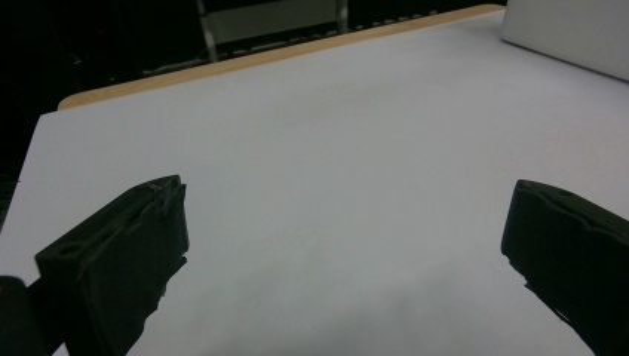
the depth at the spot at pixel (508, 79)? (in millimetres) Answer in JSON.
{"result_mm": 362}
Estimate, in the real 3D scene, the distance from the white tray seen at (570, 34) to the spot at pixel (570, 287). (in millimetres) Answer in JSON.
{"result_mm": 427}
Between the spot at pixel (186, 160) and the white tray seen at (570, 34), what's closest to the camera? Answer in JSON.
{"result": "spot at pixel (186, 160)"}
